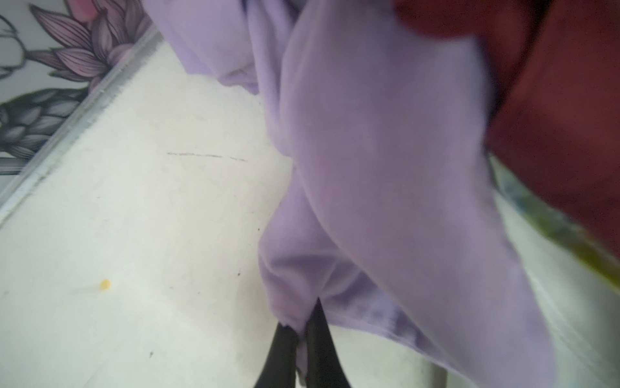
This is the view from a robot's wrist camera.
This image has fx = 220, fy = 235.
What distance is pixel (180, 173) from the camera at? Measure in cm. Around 11.2 cm
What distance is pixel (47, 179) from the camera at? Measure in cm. Around 10.8 cm
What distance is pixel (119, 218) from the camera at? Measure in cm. Around 10.8 cm
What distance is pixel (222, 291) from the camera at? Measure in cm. Around 10.7 cm
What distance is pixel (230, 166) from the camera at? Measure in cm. Around 11.4 cm
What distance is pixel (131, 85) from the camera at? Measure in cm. Around 11.5 cm
